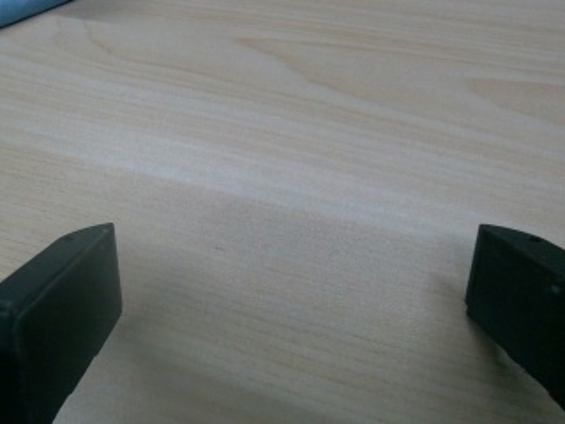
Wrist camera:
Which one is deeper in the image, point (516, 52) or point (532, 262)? Point (516, 52).
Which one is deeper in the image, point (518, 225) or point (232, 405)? Point (518, 225).
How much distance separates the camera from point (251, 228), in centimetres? 11.0 cm.
